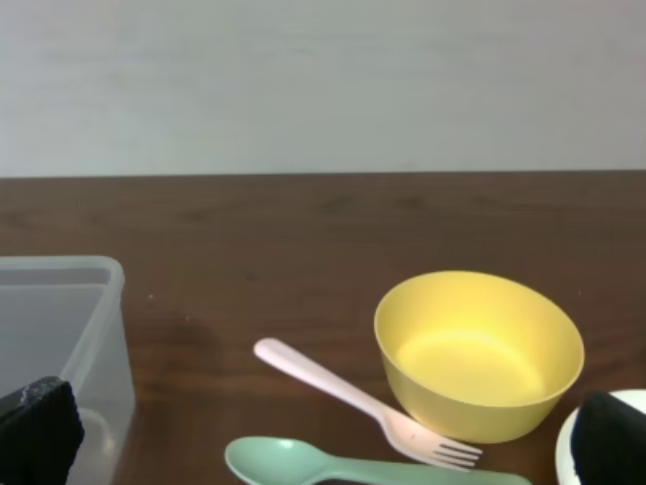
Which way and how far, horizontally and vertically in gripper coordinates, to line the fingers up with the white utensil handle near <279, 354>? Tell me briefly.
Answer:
Go 1.1 inches left and 5.7 inches down.
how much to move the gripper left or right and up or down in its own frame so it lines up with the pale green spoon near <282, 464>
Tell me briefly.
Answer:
The gripper should go 0.8 inches left and 5.9 inches down.
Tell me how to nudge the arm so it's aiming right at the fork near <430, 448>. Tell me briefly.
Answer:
Shift it 2.4 inches right and 6.0 inches down.
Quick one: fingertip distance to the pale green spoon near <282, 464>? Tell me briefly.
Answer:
7.8 inches away.
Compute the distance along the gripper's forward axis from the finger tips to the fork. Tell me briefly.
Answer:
Something like 5.5 inches.
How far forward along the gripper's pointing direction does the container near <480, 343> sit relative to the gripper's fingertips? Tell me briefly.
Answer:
Roughly 8.9 inches.
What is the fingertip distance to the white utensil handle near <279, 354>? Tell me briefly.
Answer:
About 10.2 inches from the white utensil handle near <279, 354>.
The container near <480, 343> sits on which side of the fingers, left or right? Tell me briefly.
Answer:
It's right for the container near <480, 343>.
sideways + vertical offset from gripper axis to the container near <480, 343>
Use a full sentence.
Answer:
It's 4.4 inches right and 5.7 inches down in the gripper's frame.
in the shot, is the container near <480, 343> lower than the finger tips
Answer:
No.
